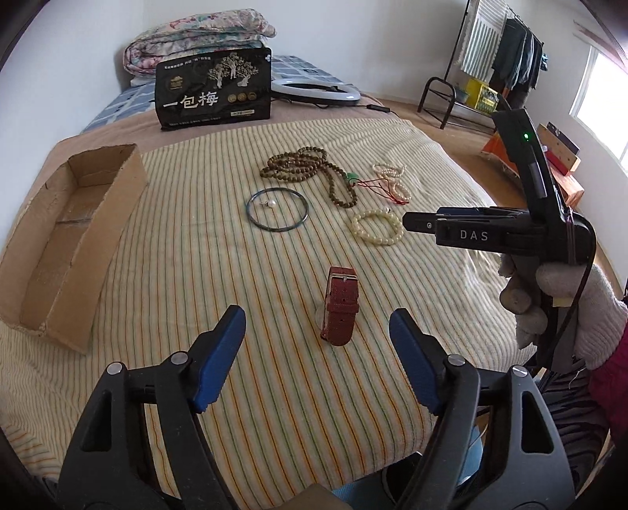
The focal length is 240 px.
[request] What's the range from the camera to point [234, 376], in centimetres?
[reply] 16.0 centimetres
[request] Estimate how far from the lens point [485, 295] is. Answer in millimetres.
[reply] 239 millimetres
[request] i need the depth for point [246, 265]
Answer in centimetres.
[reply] 22.2 centimetres
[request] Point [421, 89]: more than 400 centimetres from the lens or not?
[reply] No
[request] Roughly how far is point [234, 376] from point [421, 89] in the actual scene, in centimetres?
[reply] 250.3 centimetres
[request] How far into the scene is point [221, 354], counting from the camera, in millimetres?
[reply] 81 millimetres
